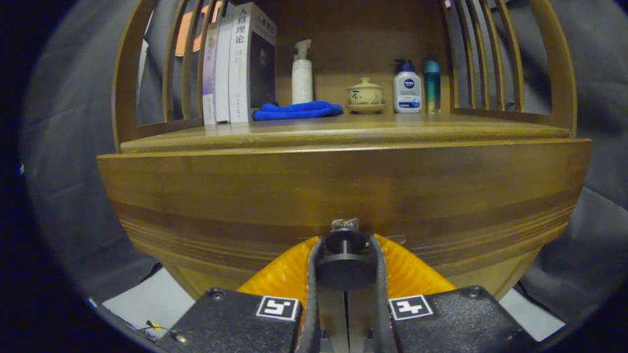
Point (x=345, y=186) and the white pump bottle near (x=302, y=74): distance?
Estimated: 368 mm.
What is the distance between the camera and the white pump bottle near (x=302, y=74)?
413 mm from the camera.
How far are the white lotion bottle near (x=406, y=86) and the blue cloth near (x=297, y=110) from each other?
Roughly 243 mm.
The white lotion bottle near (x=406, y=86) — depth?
That's 397 mm.
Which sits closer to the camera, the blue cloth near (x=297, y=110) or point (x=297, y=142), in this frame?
Point (x=297, y=142), by the look of it.
